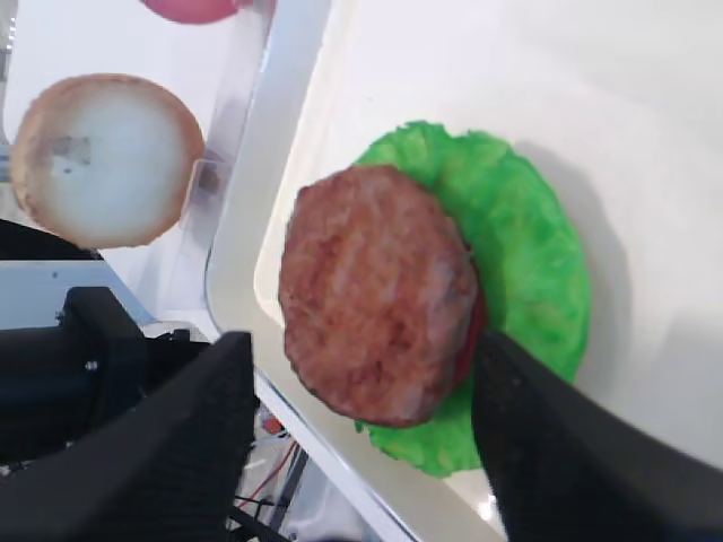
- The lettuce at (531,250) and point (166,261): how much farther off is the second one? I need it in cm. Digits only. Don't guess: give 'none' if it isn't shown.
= 20.9
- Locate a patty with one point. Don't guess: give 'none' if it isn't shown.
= (379,294)
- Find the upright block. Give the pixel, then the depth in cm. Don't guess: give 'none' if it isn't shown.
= none
